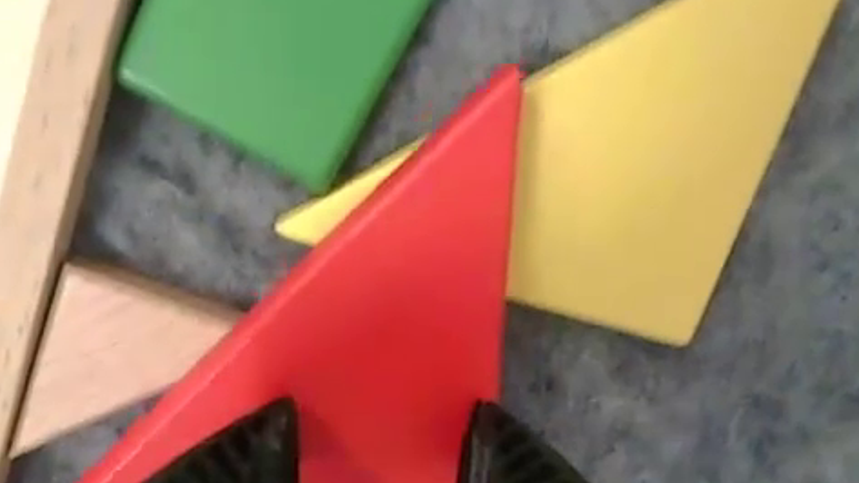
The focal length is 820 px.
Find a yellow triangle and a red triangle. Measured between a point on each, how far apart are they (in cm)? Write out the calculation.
Yellow triangle: pixel (654, 169), depth ~ 12.6 cm
Red triangle: pixel (391, 298), depth ~ 12.4 cm
Offset in the image plane ~ 4.5 cm
Depth offset = 12.6 - 12.4 = 0.2 cm
Distance = sqrt(offset in the image plane**2 + depth offset**2) = sqrt(4.5**2 + 0.2**2) = 4.5 cm
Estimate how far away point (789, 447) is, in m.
0.144
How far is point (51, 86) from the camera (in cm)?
11.8
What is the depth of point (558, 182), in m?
0.127
